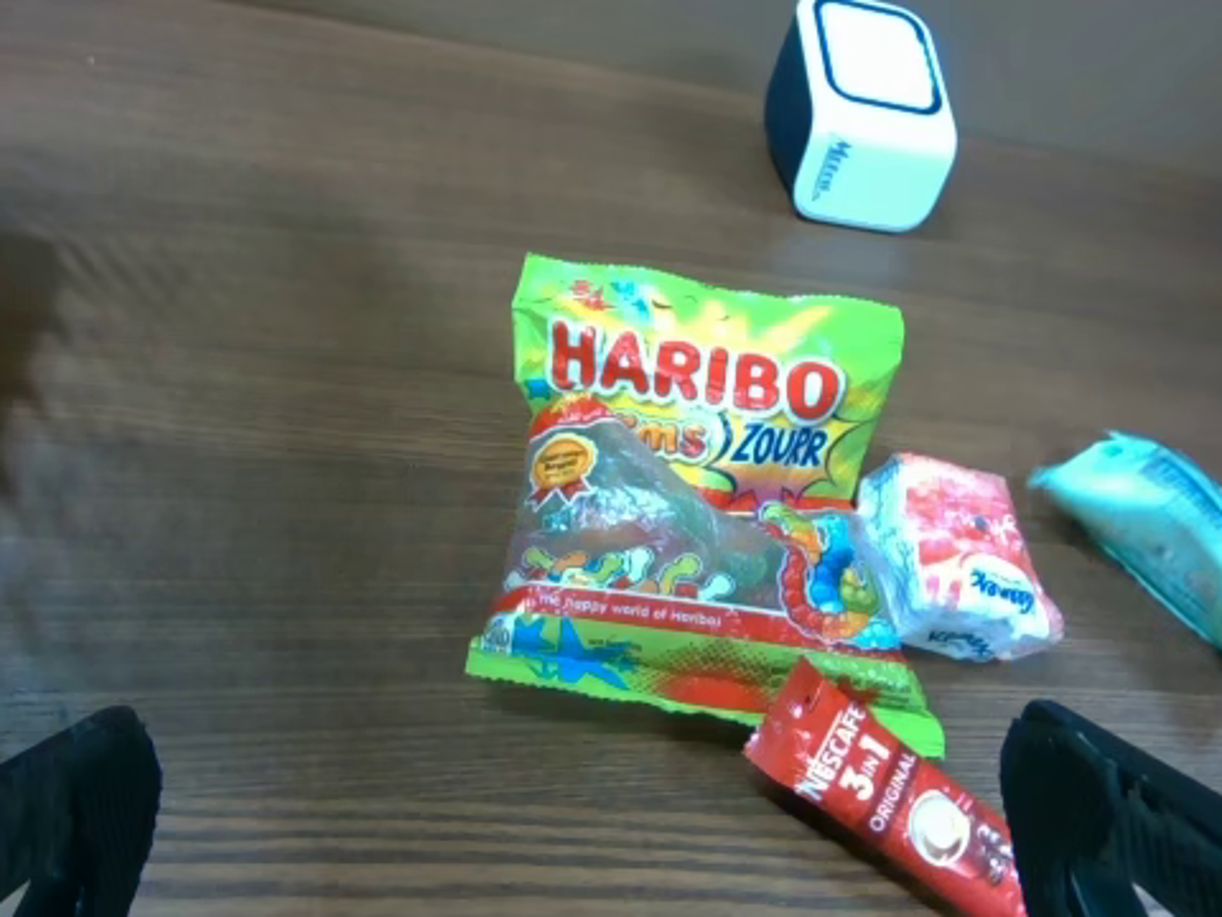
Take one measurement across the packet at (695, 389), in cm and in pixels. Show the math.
Physical size ≈ 13.3 cm
Edge pixels: (514, 364), (877, 416)
Size in pixels = √((877 − 514)² + (416 − 364)²) = 367 px
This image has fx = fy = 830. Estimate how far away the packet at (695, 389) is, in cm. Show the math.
Distance = focal length × physical size / size in pixels = 830 × 13.3 / 367 = 30.1 cm
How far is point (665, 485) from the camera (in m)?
0.263
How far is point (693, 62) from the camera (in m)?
0.576
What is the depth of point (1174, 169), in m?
0.668
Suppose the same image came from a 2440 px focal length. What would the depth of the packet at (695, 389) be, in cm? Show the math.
Distance = focal length × physical size / size in pixels = 2440 × 13.3 / 367 = 88.4 cm
